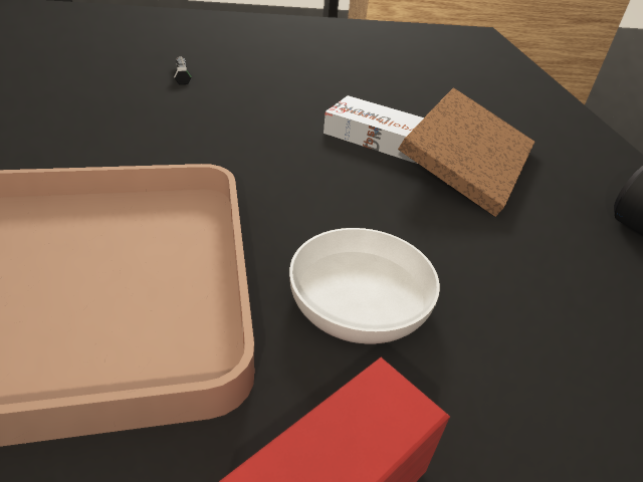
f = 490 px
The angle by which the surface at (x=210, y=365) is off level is 0 degrees.
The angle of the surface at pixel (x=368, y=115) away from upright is 90 degrees.
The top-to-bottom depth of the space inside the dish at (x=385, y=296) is 15 millimetres.
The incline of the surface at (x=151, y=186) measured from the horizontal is 88 degrees.
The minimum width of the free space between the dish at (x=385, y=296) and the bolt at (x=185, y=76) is 293 millimetres.
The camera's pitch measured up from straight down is 51 degrees.
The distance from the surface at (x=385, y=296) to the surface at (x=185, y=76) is 345 millimetres.
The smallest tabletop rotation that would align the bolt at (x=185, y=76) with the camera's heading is 19 degrees.
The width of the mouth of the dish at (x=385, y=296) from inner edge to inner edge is 81 millimetres.
